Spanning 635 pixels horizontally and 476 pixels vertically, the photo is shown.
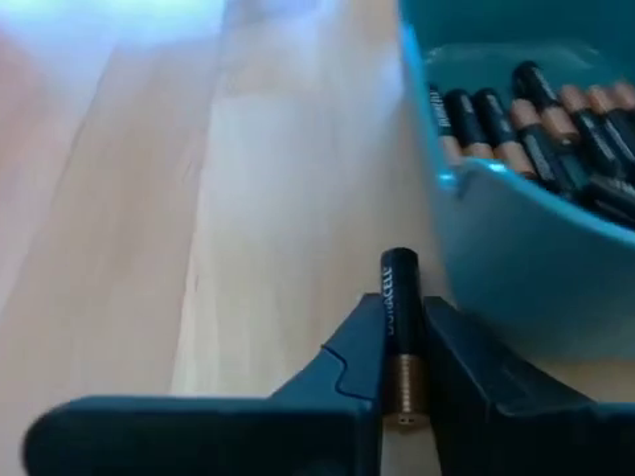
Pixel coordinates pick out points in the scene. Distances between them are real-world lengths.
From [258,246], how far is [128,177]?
4.5 cm

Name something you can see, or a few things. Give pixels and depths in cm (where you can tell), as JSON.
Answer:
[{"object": "single battery", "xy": [400, 329], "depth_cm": 8.9}, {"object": "wooden table", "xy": [121, 265], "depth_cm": 10.7}, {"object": "grey-blue tray", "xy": [557, 265]}]

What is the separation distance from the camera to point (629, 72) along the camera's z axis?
14.1 cm

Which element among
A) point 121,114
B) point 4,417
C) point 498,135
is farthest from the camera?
point 121,114

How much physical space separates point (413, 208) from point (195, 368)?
0.215ft

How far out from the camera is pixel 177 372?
0.299 ft

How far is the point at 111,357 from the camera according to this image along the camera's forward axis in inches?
3.70

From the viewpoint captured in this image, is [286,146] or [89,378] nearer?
[89,378]

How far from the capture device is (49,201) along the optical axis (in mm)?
120

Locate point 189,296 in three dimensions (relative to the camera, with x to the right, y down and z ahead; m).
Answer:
(-0.029, 0.014, 0.101)

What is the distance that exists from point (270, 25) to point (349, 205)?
0.093 meters

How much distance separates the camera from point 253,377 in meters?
0.090

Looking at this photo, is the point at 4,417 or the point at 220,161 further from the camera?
the point at 220,161

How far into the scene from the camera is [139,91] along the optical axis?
0.145m

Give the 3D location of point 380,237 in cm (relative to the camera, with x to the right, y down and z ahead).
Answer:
(1.6, 0.0, 10.8)

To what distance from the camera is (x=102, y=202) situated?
119 mm

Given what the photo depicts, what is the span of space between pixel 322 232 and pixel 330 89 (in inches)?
2.27

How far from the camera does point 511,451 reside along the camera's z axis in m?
0.048
